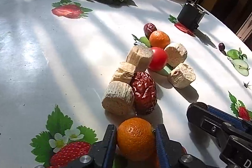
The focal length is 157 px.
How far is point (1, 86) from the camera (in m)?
0.115
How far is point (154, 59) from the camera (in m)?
0.190
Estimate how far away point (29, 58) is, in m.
0.148
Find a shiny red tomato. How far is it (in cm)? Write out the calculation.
Position in the image: (157, 58)
Edges: (156, 72), (160, 47)
Span in pixels = √((160 - 156)² + (72 - 47)²) = 25 px
Real span ≈ 3.2 cm
Distance = focal length × real span / span in pixels = 157 × 3.2 / 25 = 20.1 cm
